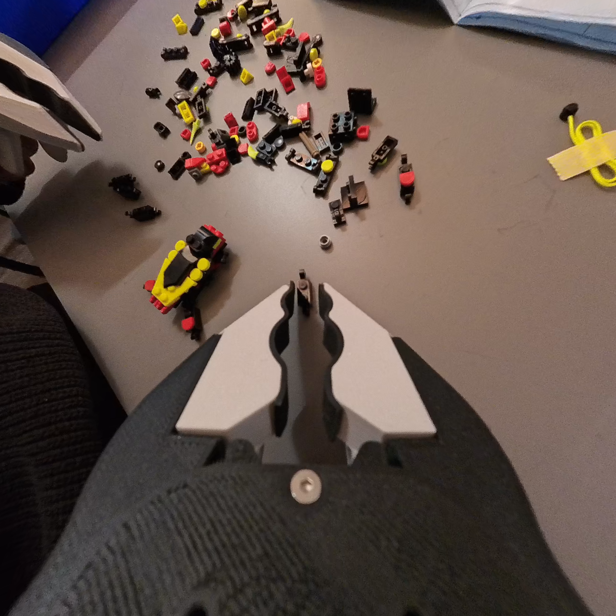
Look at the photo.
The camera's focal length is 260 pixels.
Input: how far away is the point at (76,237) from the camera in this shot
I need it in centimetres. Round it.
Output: 23 cm from the camera.
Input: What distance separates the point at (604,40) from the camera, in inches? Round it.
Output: It's about 5 in away.
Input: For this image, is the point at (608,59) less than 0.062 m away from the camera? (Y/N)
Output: N
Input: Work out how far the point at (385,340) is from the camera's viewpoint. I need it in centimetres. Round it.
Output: I'd estimate 9 cm.
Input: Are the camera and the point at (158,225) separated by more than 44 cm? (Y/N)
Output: N
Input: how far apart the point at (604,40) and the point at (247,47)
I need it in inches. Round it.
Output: 9 in or so.
